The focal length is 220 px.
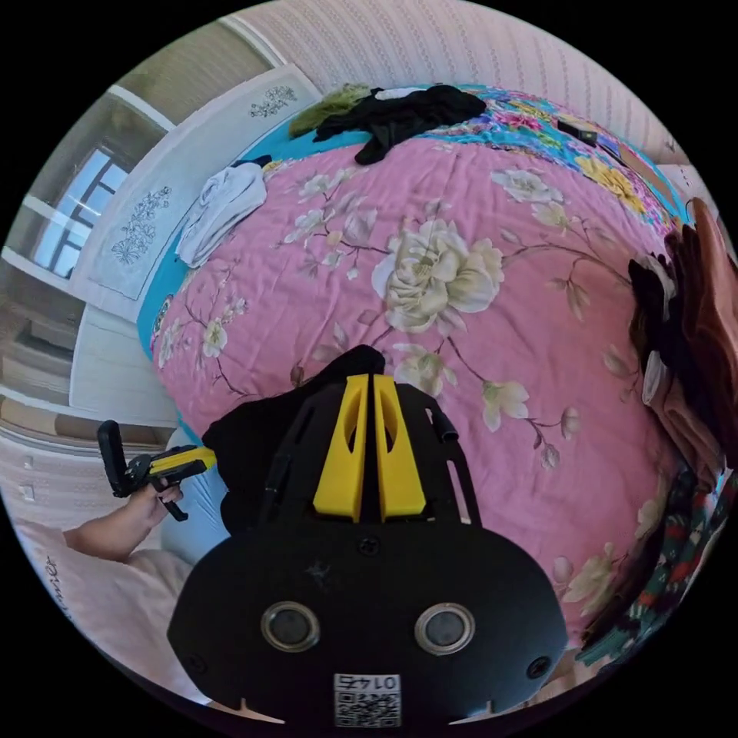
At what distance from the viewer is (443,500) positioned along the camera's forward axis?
5.9 centimetres

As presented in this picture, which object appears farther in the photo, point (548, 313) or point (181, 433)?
point (181, 433)

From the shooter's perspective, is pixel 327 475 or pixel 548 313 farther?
pixel 548 313

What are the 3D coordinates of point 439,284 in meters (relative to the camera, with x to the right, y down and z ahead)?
(0.075, -0.101, 0.214)

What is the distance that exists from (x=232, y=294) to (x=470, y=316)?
0.38 meters

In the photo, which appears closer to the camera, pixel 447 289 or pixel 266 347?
pixel 447 289

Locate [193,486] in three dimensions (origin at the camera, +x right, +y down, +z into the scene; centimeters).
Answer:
(-35.2, 21.5, 31.1)

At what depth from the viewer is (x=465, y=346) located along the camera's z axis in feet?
0.63

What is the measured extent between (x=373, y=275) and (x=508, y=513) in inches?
11.53

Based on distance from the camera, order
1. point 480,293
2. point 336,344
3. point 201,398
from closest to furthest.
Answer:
point 480,293
point 336,344
point 201,398

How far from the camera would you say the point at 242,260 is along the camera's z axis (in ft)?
1.10

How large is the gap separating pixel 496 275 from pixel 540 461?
0.619 feet

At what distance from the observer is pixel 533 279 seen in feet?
0.58

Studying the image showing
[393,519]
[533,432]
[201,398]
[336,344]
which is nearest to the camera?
[393,519]

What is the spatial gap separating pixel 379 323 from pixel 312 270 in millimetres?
139

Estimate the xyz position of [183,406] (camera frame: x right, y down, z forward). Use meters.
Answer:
(-0.378, 0.057, 0.338)

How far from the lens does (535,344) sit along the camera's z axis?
0.557 ft

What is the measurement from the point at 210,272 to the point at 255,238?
0.15 m

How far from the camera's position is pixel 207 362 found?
31.5cm

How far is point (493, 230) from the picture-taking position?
19.9cm

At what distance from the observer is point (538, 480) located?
0.473 feet

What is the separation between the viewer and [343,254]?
26.9 centimetres

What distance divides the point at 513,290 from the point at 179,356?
23.17 inches
